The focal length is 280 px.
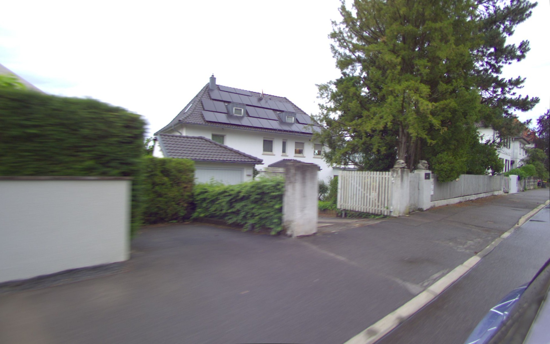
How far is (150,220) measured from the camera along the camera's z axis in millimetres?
9395

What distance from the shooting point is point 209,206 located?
9305mm

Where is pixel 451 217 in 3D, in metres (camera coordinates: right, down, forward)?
(5.47, 1.41, 8.65)

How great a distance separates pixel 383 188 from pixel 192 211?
6.60 meters

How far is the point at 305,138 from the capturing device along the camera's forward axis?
2715 centimetres

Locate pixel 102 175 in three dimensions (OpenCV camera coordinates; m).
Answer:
(-2.45, 0.09, 4.11)

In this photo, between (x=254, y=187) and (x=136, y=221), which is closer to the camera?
(x=254, y=187)

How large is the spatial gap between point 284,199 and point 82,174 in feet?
11.3

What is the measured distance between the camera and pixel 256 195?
21.8 feet

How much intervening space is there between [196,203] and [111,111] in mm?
6432

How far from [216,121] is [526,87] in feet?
63.3

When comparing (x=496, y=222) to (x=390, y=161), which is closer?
(x=496, y=222)

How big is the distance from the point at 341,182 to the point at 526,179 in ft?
92.2

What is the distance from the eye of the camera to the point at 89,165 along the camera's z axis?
4.02m

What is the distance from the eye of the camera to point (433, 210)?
9743 mm

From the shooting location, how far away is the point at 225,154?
48.6 feet

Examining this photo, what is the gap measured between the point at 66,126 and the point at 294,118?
24856 mm

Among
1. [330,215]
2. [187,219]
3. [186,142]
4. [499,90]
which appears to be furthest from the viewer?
[499,90]

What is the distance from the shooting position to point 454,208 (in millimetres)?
10279

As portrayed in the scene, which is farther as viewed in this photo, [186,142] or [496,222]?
[186,142]

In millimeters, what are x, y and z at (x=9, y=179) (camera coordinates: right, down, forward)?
(-3000, 122, 3258)

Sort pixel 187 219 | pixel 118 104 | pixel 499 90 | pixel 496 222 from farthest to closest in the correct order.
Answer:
pixel 499 90 > pixel 187 219 > pixel 496 222 > pixel 118 104

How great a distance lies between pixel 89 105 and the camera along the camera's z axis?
13.3ft
